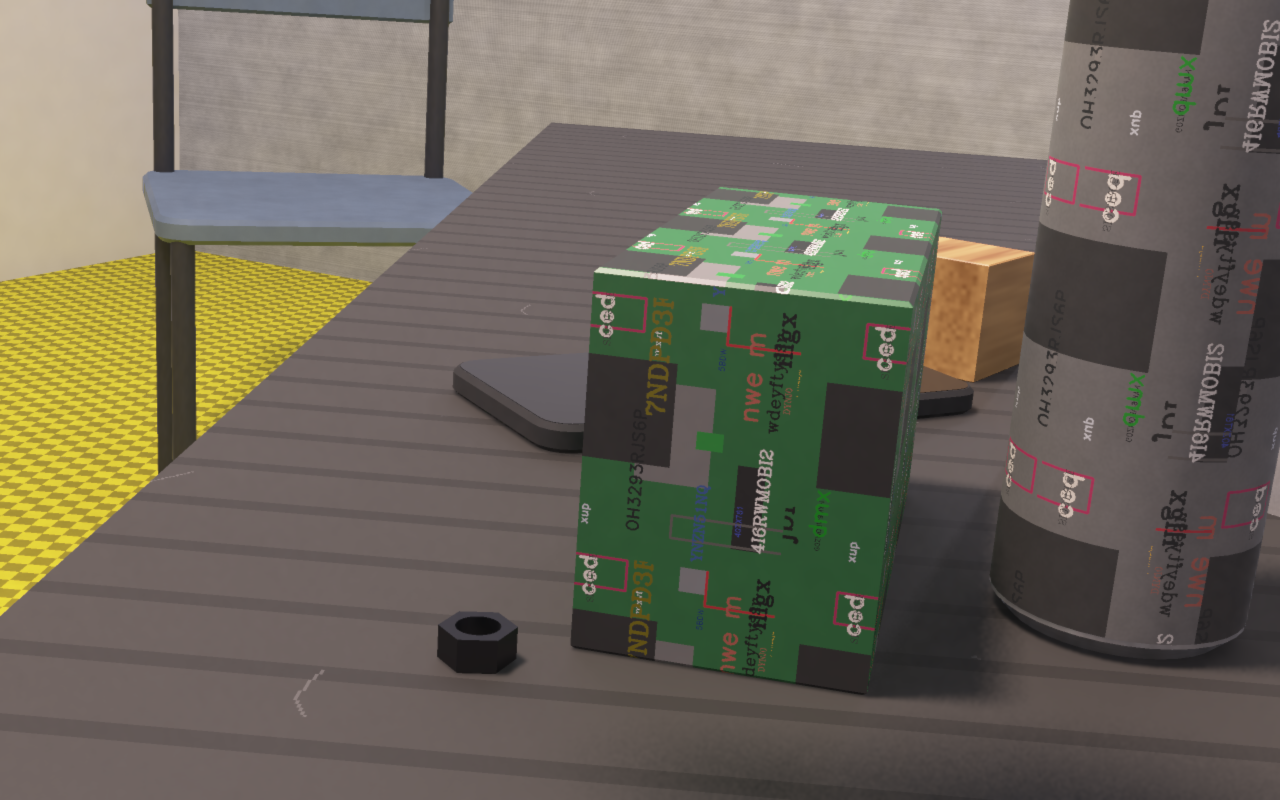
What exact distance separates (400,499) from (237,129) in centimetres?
366.3

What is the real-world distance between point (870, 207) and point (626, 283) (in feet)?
0.392

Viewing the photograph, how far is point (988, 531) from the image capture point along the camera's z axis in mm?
380

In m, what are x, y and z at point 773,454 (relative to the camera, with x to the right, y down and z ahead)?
(0.024, 0.010, 0.279)

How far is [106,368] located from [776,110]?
1.428 meters

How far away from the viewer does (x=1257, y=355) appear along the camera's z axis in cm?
29.4

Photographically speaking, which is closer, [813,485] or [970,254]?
[813,485]

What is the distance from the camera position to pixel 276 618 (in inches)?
11.90

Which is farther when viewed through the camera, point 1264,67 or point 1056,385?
point 1056,385

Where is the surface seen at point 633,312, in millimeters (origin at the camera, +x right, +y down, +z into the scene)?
(-1, -16, 279)

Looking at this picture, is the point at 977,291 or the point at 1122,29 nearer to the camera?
the point at 1122,29

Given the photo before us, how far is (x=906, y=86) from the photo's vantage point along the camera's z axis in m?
3.107

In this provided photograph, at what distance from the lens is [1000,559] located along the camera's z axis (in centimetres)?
32.8

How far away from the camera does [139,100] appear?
3781 mm

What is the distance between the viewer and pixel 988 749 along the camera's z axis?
0.888 ft

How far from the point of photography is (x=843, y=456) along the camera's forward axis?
0.276 m

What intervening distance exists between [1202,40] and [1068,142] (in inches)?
1.27
